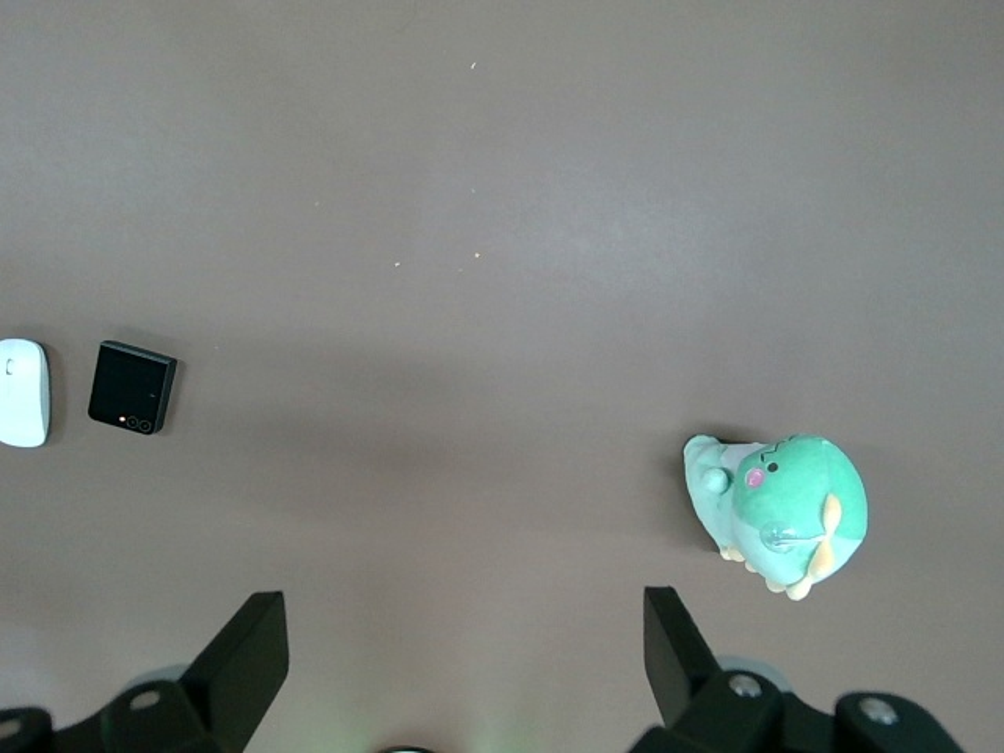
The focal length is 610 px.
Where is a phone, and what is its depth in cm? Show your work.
Pixel: (134, 388)
Edges: (121, 427), (140, 348)
Span in the image = sqrt((140 - 121)**2 + (427 - 348)**2) = 81 px
Actual span ~ 8.6 cm
Depth = focal length * actual span / span in the image = 610 * 8.6 / 81 = 64.8 cm
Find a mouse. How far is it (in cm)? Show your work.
Pixel: (24, 394)
Edges: (25, 339), (25, 447)
Span in the image = 447 - 339 = 108 px
Actual span ~ 11.3 cm
Depth = focal length * actual span / span in the image = 610 * 11.3 / 108 = 63.8 cm
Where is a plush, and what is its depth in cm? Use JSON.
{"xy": [780, 513], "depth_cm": 47.5}
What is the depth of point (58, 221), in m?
0.606
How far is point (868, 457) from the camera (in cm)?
64.3
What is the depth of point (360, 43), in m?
0.581
